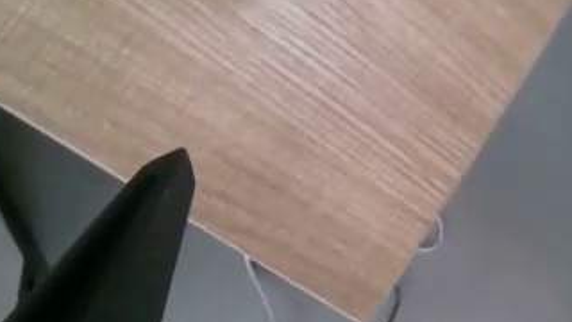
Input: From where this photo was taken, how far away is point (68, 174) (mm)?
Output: 952
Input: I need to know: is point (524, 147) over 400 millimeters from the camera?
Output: yep
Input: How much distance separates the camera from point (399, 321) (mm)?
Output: 1026
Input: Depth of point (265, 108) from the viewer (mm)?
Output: 259
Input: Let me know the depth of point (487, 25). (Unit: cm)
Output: 27.4
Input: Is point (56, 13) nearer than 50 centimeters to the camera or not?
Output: yep
